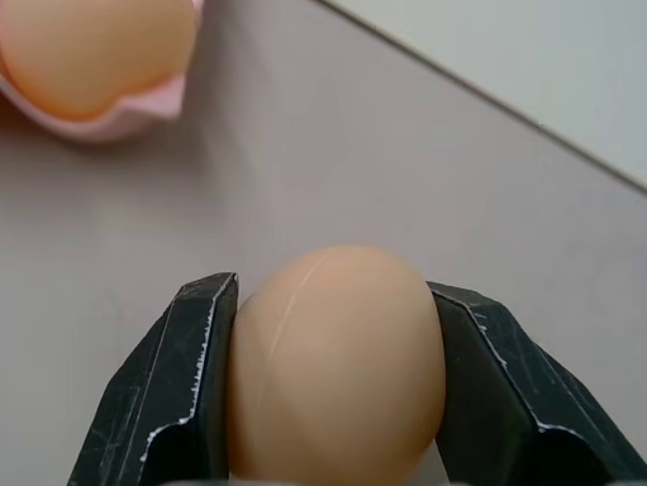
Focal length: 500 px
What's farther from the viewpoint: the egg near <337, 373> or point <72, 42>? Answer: Point <72, 42>.
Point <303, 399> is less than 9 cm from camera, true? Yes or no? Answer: Yes.
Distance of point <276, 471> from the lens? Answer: Around 7.1 cm.
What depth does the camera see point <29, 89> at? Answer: Around 10.3 cm.
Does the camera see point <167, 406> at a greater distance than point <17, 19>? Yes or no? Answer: No.
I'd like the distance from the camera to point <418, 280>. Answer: Around 8.7 cm.
